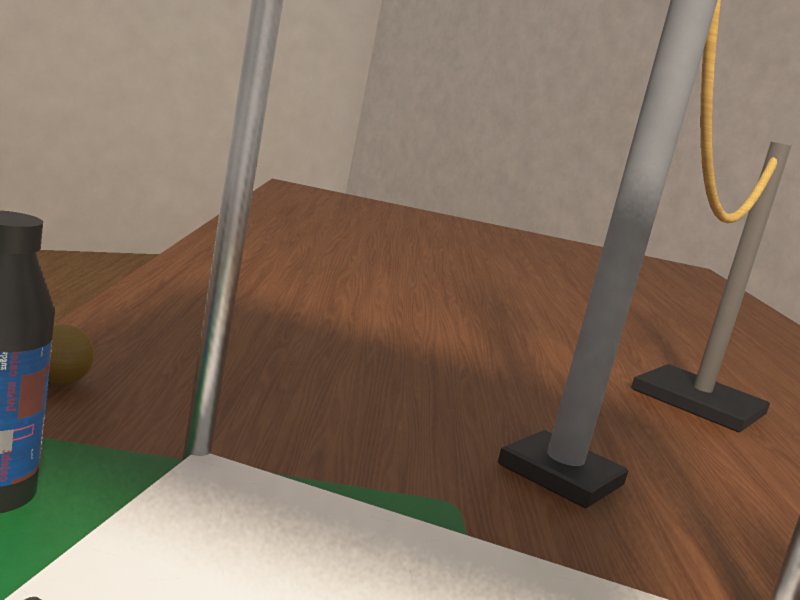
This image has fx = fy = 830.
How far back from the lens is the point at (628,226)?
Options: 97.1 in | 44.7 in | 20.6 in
20.6 in
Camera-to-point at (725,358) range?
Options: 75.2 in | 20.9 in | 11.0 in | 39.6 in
39.6 in
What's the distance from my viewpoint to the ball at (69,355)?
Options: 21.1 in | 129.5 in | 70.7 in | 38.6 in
21.1 in
